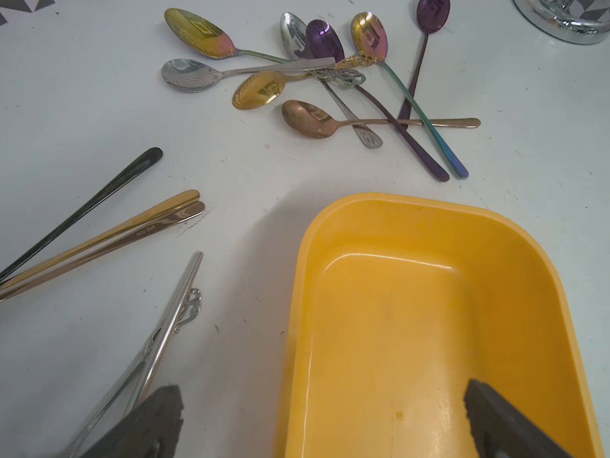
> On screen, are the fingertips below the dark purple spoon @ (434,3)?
Yep
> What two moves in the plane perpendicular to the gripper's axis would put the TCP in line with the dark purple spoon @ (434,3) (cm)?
Right: 16 cm / up: 15 cm
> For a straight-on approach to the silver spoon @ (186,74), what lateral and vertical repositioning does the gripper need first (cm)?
Left: 12 cm / up: 7 cm
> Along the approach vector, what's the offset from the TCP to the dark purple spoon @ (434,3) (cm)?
39 cm
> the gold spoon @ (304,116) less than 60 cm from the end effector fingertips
Yep
